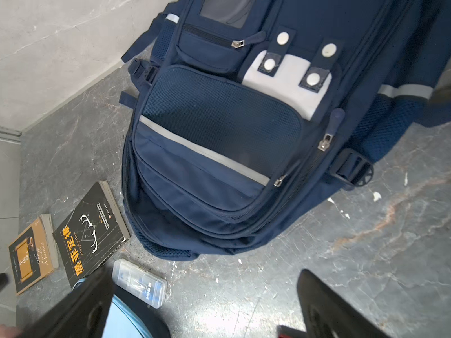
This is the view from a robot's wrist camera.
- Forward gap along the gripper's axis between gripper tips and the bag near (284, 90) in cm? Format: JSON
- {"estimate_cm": 18}
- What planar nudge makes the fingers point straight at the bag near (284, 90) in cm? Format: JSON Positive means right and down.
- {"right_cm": 10, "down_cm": -6}
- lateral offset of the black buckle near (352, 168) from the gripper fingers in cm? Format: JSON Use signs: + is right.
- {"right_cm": 16}
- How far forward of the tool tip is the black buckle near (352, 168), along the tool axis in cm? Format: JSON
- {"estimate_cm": 12}
